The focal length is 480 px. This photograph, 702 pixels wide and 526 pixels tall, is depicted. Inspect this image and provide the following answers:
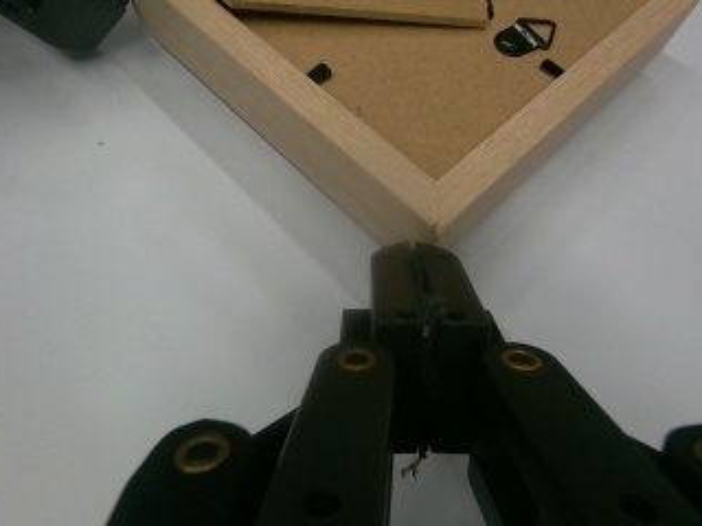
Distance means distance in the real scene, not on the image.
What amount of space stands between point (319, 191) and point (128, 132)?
0.060 metres

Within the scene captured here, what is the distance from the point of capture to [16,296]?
0.392ft

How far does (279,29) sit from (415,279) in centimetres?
9.4

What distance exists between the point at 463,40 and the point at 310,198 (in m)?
0.060

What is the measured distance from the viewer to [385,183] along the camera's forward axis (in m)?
0.102

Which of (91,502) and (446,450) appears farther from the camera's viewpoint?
(91,502)

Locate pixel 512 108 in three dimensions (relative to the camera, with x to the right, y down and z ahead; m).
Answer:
(0.040, -0.038, 0.117)

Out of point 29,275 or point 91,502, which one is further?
point 29,275

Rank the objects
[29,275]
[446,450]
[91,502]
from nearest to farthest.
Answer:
[446,450] < [91,502] < [29,275]

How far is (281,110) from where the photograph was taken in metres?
0.116

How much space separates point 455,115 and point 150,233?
0.279ft

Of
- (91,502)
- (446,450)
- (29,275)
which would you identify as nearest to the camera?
(446,450)

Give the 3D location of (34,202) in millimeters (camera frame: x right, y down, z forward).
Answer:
(-86, -16, 131)

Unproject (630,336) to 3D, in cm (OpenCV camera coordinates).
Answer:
(7.2, 1.9, 12.0)

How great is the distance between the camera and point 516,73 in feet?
0.400

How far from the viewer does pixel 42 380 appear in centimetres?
11.1

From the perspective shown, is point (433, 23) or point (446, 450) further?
point (433, 23)

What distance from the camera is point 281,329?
4.65 inches

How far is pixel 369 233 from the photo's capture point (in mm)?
129

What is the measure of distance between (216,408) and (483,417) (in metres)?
0.064

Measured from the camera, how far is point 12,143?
0.457ft

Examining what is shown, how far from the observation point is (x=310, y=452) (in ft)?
0.178

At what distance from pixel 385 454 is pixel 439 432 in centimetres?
2.6
